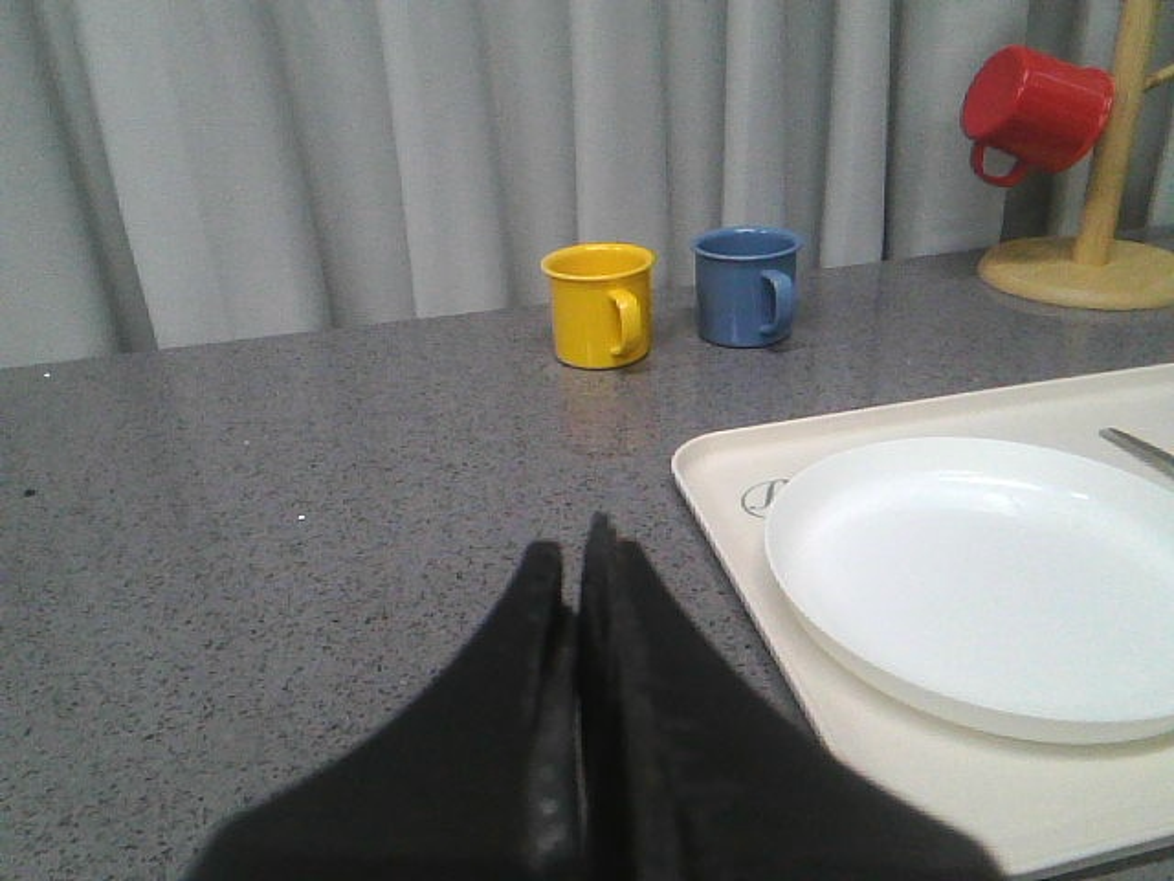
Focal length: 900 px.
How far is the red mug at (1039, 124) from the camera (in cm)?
62.0
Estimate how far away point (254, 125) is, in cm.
65.3
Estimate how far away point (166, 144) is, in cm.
64.8
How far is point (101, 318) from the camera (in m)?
0.70
